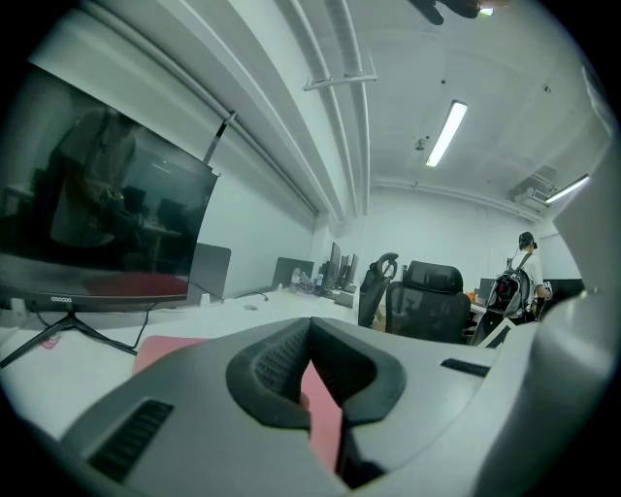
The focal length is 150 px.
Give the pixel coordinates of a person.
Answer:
(524, 272)

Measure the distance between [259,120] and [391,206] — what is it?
3.251 metres

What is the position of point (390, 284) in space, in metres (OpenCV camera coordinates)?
(0.504, 0.243, 0.846)

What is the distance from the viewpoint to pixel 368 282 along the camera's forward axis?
2.754m

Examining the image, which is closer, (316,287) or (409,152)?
(316,287)

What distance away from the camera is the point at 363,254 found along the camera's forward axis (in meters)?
3.115

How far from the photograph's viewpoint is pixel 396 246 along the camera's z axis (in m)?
2.930

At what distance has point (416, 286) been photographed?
0.770 meters

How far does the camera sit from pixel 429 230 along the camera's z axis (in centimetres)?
275.6

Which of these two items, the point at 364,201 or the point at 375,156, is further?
the point at 375,156

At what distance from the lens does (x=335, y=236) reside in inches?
127.29

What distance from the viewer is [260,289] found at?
4.258 feet

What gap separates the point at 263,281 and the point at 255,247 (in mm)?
354

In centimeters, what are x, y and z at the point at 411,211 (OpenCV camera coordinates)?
(233.2, -81.0, 295.8)

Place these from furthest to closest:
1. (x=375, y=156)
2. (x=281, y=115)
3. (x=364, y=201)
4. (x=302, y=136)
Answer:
1. (x=375, y=156)
2. (x=364, y=201)
3. (x=302, y=136)
4. (x=281, y=115)

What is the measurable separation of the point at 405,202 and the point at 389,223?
2.249 feet

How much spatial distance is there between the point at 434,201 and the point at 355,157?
214.1 cm

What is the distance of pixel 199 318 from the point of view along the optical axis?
41.6cm
